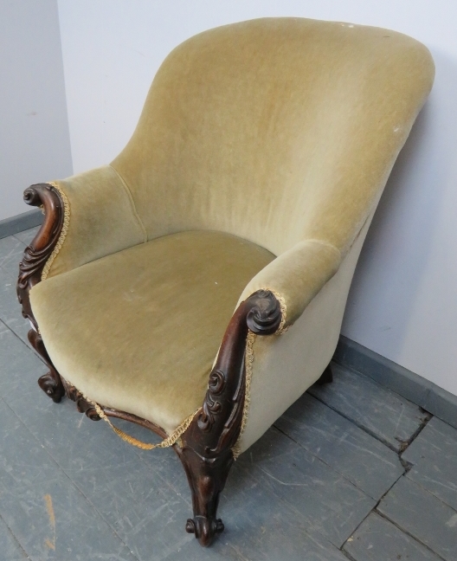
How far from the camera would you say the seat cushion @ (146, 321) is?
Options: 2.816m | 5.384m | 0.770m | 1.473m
1.473m
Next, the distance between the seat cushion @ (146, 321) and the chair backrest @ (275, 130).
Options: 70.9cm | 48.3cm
48.3cm
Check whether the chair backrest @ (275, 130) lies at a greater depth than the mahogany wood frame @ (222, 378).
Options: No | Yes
Yes
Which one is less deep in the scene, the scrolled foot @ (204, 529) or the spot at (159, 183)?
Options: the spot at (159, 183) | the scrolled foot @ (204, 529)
the scrolled foot @ (204, 529)
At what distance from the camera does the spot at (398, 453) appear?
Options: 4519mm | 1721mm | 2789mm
1721mm
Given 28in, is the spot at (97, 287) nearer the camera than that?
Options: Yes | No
No
